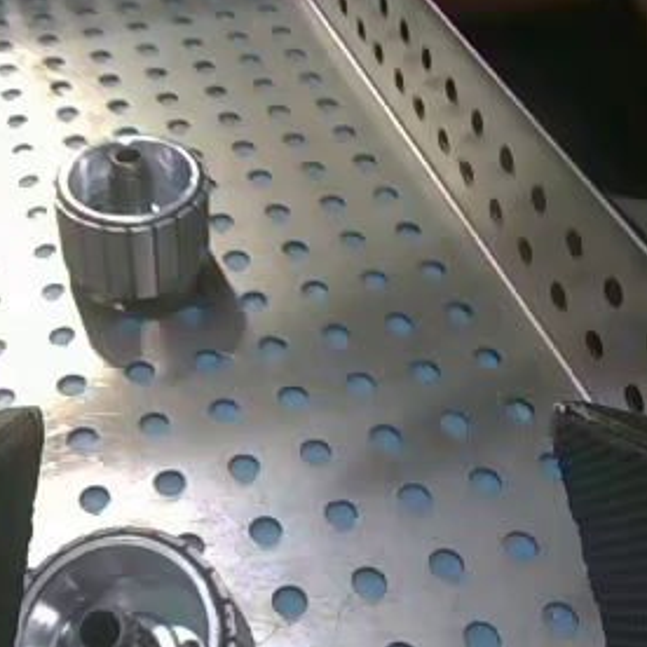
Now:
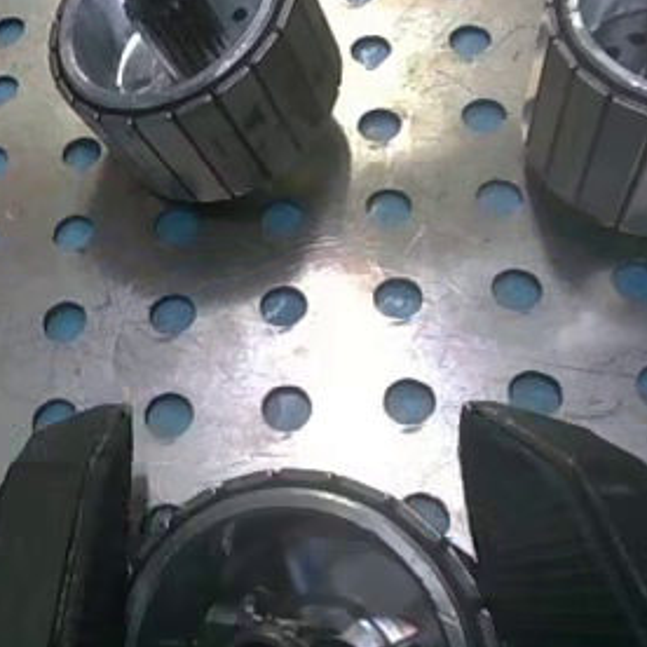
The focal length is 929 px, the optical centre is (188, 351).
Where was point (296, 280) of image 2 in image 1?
out of view
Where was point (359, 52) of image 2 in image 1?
out of view
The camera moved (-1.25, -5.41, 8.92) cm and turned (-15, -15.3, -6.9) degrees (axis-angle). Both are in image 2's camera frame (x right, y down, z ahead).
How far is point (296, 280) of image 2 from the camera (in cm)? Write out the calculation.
Same point in image 1: out of view, so can't triangulate
Depth ≈ 13.7 cm
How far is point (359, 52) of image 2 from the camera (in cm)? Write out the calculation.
Same point in image 1: out of view, so can't triangulate
Depth ≈ 15.4 cm
